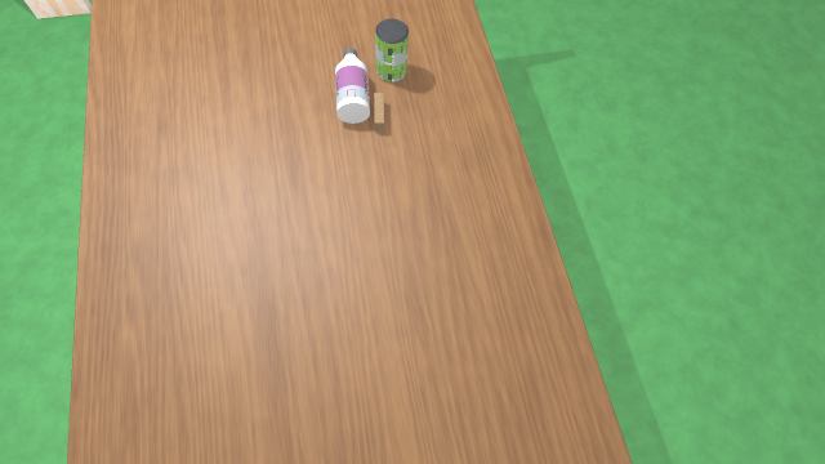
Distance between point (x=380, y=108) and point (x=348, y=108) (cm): 7 cm
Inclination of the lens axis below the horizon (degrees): 65 deg
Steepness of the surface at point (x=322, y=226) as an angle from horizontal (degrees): 0 deg
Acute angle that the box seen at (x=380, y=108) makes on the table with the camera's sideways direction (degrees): 88 deg
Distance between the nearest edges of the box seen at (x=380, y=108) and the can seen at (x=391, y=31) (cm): 5 cm
